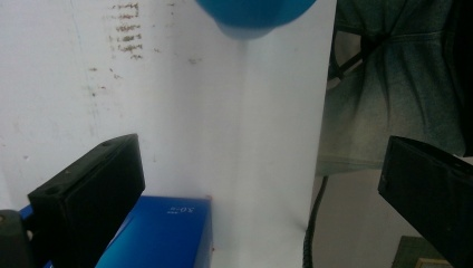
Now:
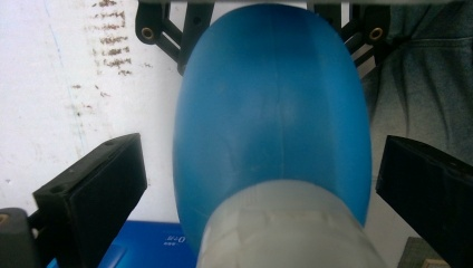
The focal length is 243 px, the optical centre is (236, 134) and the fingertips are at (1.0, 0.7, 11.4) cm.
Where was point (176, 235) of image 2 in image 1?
[178, 205]
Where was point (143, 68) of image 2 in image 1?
[152, 53]
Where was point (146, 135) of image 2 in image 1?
[153, 114]
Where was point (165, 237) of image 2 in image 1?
[168, 207]
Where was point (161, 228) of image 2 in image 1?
[164, 201]
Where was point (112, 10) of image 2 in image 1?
[127, 2]
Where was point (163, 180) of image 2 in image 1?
[167, 156]
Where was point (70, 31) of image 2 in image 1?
[90, 20]
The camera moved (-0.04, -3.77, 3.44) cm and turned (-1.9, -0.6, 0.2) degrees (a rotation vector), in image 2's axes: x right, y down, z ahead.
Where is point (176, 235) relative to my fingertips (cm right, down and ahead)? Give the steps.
Same point in image 1: (178, 205)
Lens distortion: small
Corrected for the turn = (178, 205) rotated by (1.9, 0.6, -0.2) degrees = (181, 196)
Disparity in y = 196 - 235 = -39 px
Pixels from centre = 196 - 134 = 62 px
Depth = (focal length · move down - pixels from centre · move ahead) / disparity = (243 · (-3.77) - 62 · 3.44) / (-39) = (-916.11 - 213.28) / (-39) = -1129.39 / (-39) = 29.0 cm
Right of the camera = (x - centre x) · depth / focal length = (176 - 236) · 29.0 / 243 = -7.2 cm
Down from the camera = (y - centre y) · depth / focal length = (235 - 134) · 29.0 / 243 = 12.1 cm
Offset = (right, down, depth) - fingertips = (-7.2, 12.1, 29.0) - (1.0, 0.7, 11.4) = (-8.2, 11.4, 17.6) cm
Would the fingertips close on that exact spot? no
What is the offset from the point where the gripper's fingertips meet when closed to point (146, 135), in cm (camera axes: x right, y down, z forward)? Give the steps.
Same point in image 1: (153, 114)
Lens distortion: small
Corrected for the turn = (153, 114) rotated by (1.9, 0.6, -0.2) degrees = (155, 106)
Disparity in y = 106 - 135 = -29 px
Pixels from centre = 106 - 134 = -28 px
Depth = (focal length · move down - pixels from centre · move ahead) / disparity = (243 · (-3.77) - (-28) · 3.44) / (-29) = (-916.11 - (-96.32)) / (-29) = -819.79 / (-29) = 28.3 cm
Right of the camera = (x - centre x) · depth / focal length = (146 - 236) · 28.3 / 243 = -10.5 cm
Down from the camera = (y - centre y) · depth / focal length = (135 - 134) · 28.3 / 243 = 0.1 cm
Offset = (right, down, depth) - fingertips = (-10.5, 0.1, 28.3) - (1.0, 0.7, 11.4) = (-11.5, -0.6, 16.9) cm
Would the fingertips close on that exact spot? no
